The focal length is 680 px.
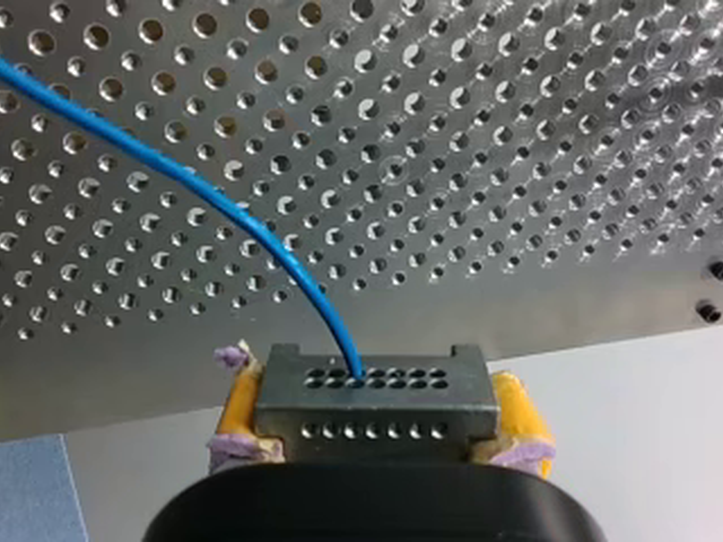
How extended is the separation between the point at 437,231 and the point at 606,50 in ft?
0.352

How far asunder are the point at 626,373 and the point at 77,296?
19.93 inches

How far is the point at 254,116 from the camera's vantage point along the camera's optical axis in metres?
0.284

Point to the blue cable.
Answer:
(168, 159)

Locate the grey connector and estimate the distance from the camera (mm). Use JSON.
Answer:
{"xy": [362, 385], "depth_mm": 129}

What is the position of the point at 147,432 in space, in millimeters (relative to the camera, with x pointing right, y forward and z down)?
(-168, 535, 127)

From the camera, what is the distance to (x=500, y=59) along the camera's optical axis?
0.943 ft

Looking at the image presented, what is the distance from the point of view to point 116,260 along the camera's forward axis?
1.030 feet

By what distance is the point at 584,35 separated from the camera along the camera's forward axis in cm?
28.8

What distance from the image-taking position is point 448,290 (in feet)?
1.154

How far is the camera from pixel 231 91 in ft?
0.910

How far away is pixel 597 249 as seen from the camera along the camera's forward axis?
1.155ft

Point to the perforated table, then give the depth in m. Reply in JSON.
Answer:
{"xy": [520, 170], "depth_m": 0.319}

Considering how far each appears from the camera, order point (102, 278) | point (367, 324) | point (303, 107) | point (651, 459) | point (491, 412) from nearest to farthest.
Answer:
1. point (491, 412)
2. point (303, 107)
3. point (102, 278)
4. point (367, 324)
5. point (651, 459)

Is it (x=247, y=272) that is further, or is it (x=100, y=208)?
(x=247, y=272)

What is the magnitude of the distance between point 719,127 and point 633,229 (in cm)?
6.1

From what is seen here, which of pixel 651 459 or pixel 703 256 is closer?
pixel 703 256

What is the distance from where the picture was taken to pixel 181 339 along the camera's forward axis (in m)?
0.343

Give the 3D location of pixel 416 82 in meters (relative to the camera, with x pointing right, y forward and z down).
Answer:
(0.023, 0.287, -0.079)

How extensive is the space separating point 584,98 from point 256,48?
0.144 m
